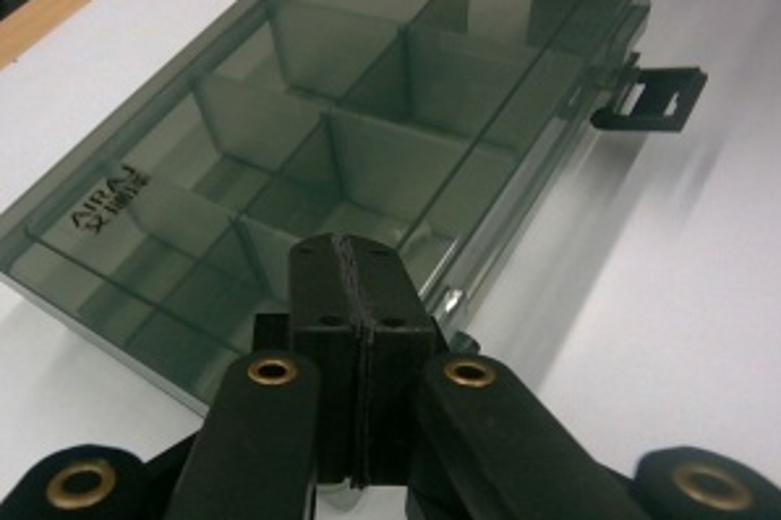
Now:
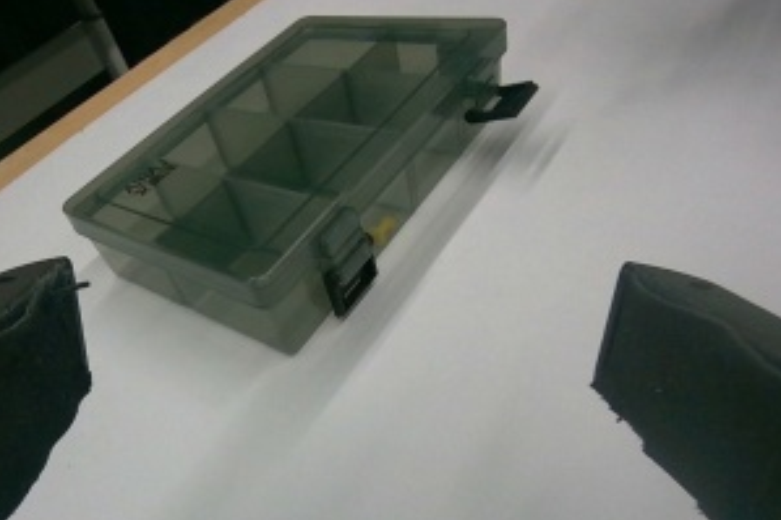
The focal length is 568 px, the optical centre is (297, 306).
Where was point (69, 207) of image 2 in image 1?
out of view
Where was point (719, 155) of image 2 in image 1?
out of view
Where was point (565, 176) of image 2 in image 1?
[729, 220]
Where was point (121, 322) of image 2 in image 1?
[77, 409]
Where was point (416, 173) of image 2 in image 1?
[521, 214]
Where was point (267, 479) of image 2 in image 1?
out of view
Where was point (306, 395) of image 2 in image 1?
out of view
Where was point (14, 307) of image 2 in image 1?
on the gripper
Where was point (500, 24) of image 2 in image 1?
out of view
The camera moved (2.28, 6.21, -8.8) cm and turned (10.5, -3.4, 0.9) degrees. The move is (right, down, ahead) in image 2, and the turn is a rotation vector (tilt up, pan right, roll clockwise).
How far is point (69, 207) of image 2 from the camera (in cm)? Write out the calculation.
Same point in image 1: out of view, so can't triangulate
Estimated depth: about 26.7 cm
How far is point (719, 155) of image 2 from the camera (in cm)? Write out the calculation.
Same point in image 1: out of view, so can't triangulate
Estimated depth: about 24.0 cm
